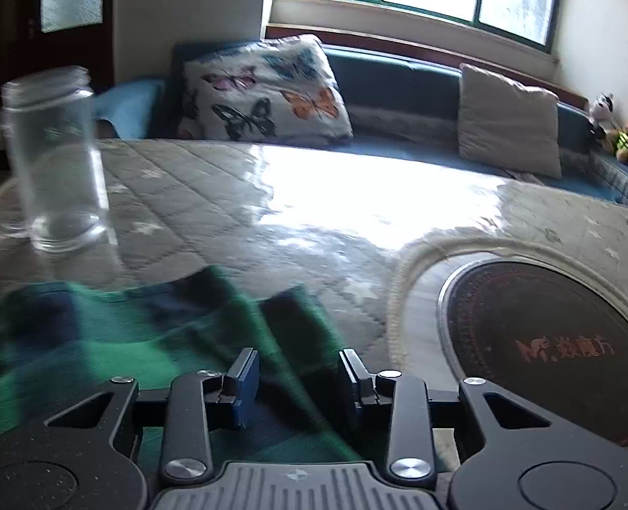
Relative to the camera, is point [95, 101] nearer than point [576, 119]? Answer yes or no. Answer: yes
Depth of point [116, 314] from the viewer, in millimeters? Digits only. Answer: 183
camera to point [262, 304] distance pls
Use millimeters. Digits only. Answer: 210
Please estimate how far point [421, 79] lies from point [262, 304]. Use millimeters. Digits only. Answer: 1796
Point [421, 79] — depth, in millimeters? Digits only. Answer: 1681
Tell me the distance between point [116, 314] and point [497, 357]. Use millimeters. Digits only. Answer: 249
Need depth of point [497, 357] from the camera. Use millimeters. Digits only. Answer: 250
